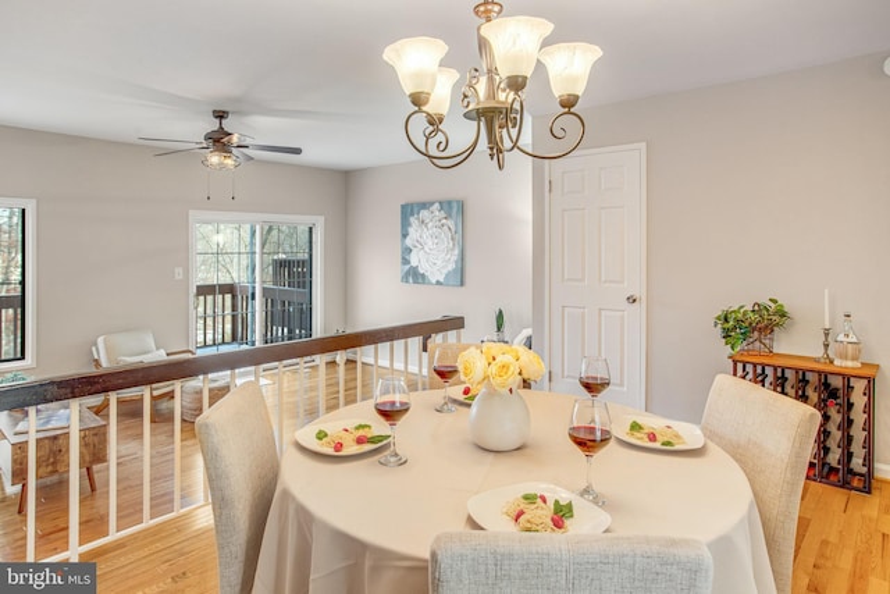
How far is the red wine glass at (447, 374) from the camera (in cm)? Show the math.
Endpoints: (447, 343), (443, 413)
Real size ≈ 24.1 cm
Size in the image = √((447 − 443)² + (413 − 343)²) = 70 px
Focal length ≈ 520 px
Depth = focal length × real size ÷ size in the image = 520 × 24.1 ÷ 70 = 179.0 cm
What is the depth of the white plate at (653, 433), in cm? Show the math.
Endpoints: (612, 425), (705, 442)
Real size ≈ 27.9 cm
Size in the image = √((705 − 612)² + (442 − 425)²) = 95 px
Depth = focal length × real size ÷ size in the image = 520 × 27.9 ÷ 95 = 152.7 cm
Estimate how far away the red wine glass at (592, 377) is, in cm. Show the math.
Endpoints: (594, 356), (594, 398)
Real size ≈ 12.0 cm
Size in the image = 398 − 356 = 42 px
Depth = focal length × real size ÷ size in the image = 520 × 12.0 ÷ 42 = 148.6 cm
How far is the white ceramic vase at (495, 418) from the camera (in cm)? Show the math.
Endpoints: (492, 387), (492, 451)
Real size ≈ 17.7 cm
Size in the image = 451 − 387 = 64 px
Depth = focal length × real size ÷ size in the image = 520 × 17.7 ÷ 64 = 143.8 cm
